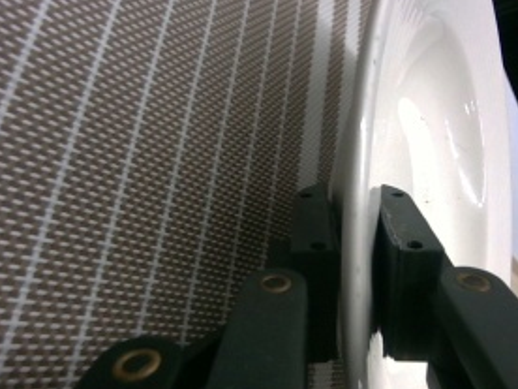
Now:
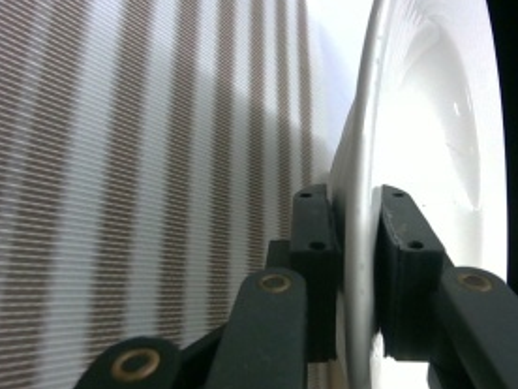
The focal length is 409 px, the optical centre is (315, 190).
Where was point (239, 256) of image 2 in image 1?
hidden
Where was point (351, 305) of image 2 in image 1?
moved
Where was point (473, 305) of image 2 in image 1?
on the gripper
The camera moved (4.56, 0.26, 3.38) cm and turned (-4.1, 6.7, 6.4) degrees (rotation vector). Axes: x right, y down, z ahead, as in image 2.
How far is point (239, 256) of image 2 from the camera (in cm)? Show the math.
Match in image 1: hidden, so can't triangulate
Estimated depth: about 17.0 cm
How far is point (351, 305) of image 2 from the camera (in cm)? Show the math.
Match in image 1: it moved, so can't triangulate
Estimated depth: about 7.8 cm
